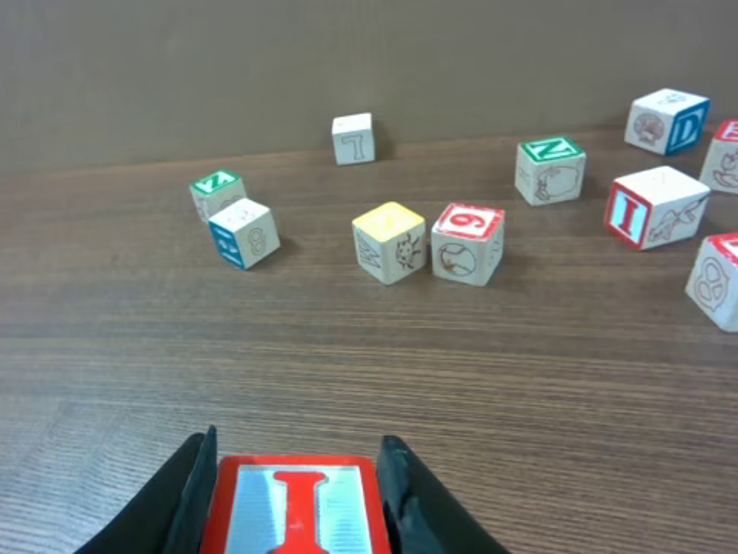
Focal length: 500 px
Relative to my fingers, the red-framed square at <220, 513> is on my left.
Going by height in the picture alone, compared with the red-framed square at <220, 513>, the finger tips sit higher.
